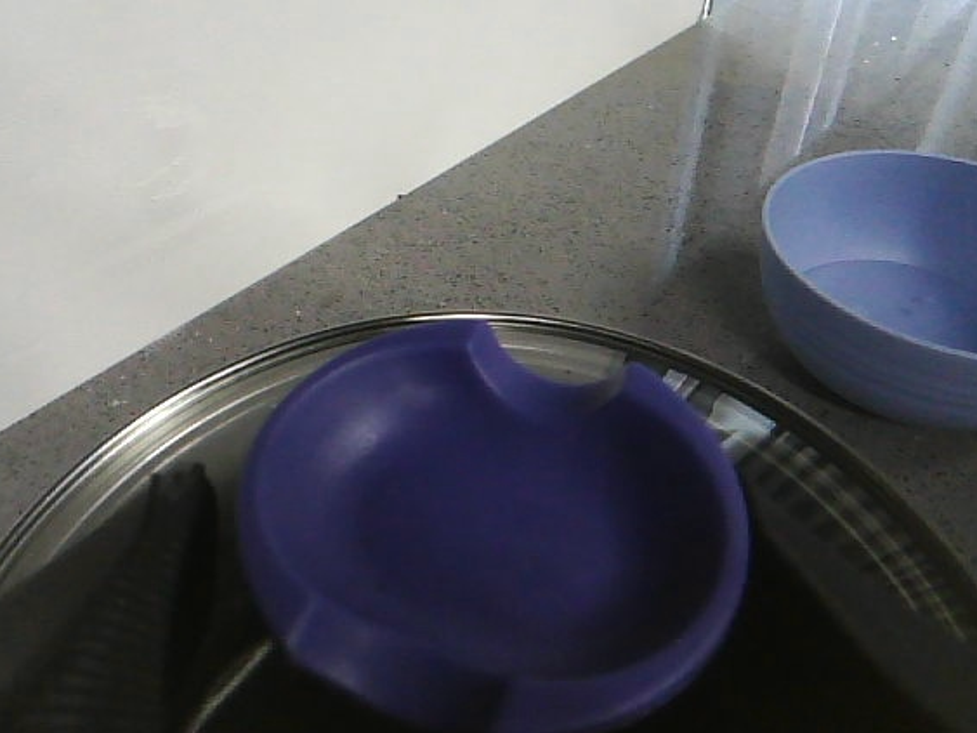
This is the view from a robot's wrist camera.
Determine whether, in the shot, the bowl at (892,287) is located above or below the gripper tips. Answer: Above.
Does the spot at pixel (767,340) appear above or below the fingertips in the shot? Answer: Above.
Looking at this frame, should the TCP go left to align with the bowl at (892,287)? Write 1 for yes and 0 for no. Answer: 0
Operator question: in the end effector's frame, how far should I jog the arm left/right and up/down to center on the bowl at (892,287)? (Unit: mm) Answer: Right by 212 mm, then down by 73 mm.
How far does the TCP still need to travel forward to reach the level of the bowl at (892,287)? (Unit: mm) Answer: 284 mm.
